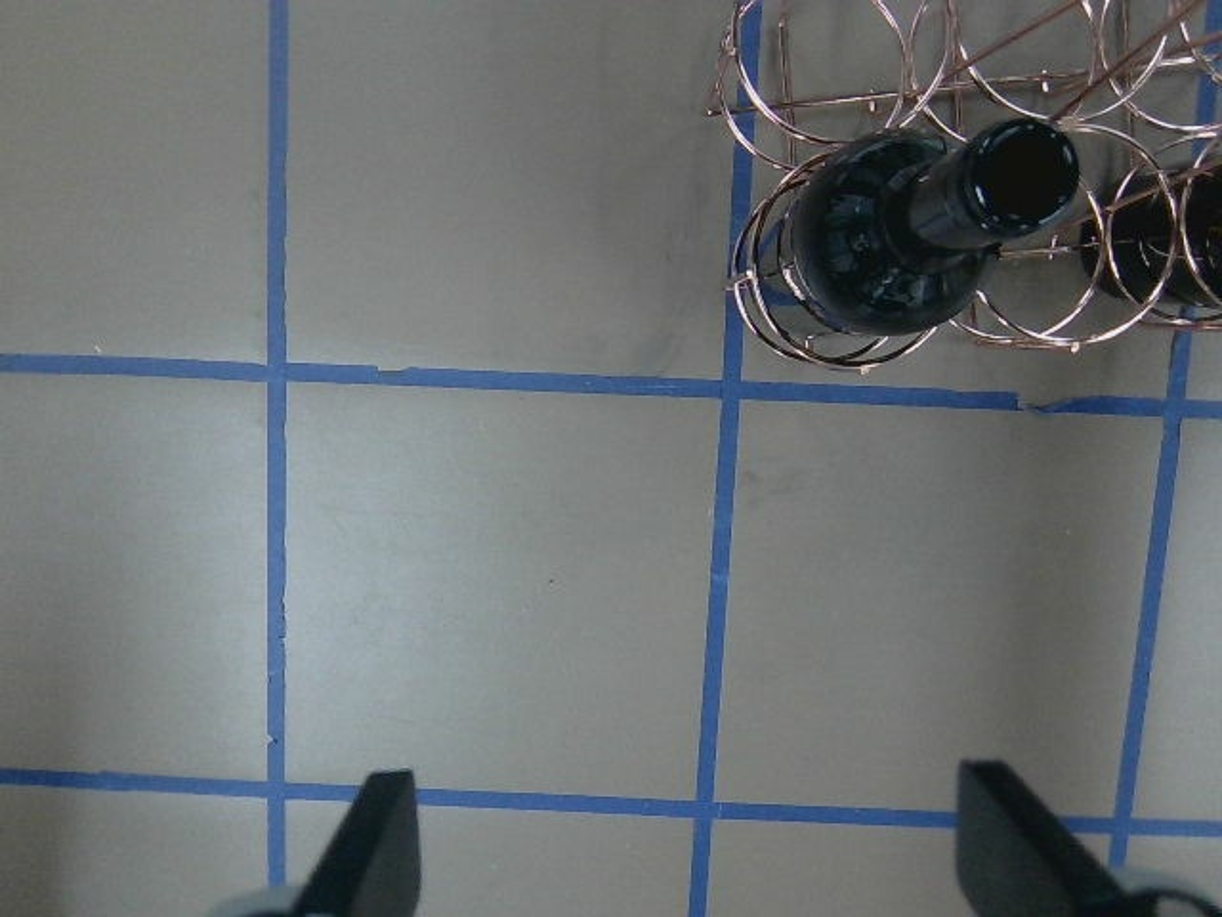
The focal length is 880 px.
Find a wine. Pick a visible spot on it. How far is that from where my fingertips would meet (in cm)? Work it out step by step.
Where the fingertips would meet: at (681, 784), depth ≈ 16.0 cm
Wine: at (898, 228), depth ≈ 27.5 cm
Forward = object depth - fingertip depth = 27.5 - 16.0 = 11.5 cm
Right of the fingertips ≈ 7.5 cm
Down from the fingertips ≈ -13.0 cm
Straight-line distance = √(forward² + right² + down²) = √(11.5² + 7.5² + (-13.0)²) = 18.9 cm
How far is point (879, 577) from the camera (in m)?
0.49
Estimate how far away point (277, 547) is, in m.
0.49
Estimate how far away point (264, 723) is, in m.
0.50
